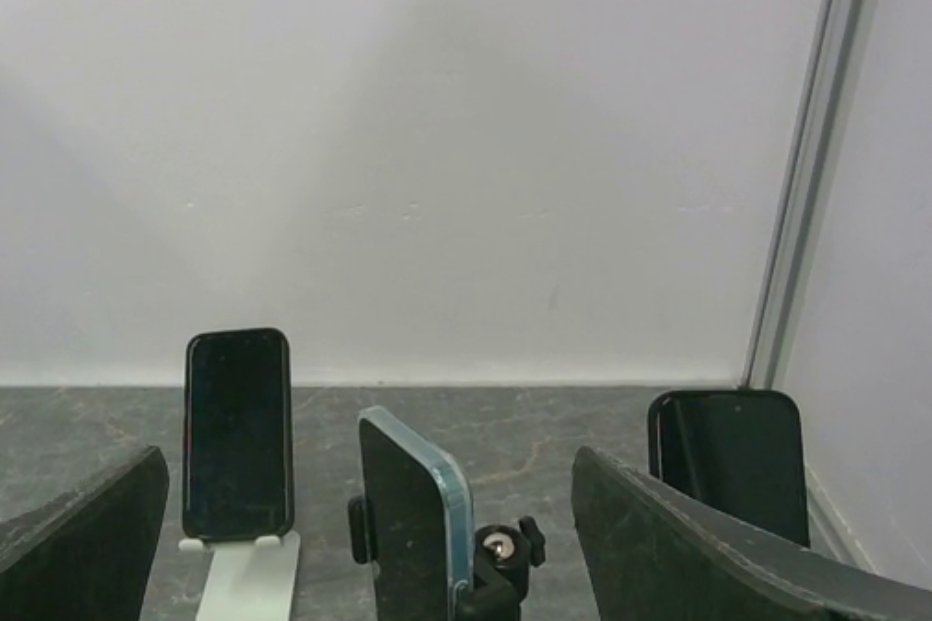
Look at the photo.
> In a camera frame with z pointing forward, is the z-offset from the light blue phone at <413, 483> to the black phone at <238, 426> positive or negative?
Positive
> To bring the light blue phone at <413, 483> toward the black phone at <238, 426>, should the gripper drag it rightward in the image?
No
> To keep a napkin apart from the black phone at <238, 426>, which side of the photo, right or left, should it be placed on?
Right
